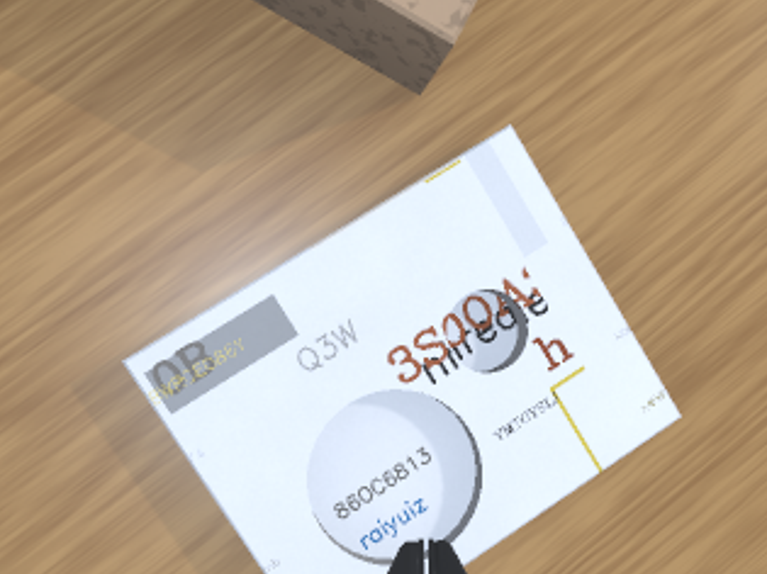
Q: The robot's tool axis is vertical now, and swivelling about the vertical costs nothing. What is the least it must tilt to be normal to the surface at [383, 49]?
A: about 90°
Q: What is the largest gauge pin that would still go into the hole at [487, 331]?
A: about 1.6 cm
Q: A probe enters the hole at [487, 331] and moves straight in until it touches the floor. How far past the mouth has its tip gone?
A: about 0.7 cm
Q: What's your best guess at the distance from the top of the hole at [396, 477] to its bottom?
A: about 0.5 cm
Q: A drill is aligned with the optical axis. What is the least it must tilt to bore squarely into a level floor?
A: about 8°
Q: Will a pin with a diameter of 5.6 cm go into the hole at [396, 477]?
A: nope
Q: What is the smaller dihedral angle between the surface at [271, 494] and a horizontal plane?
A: about 0°
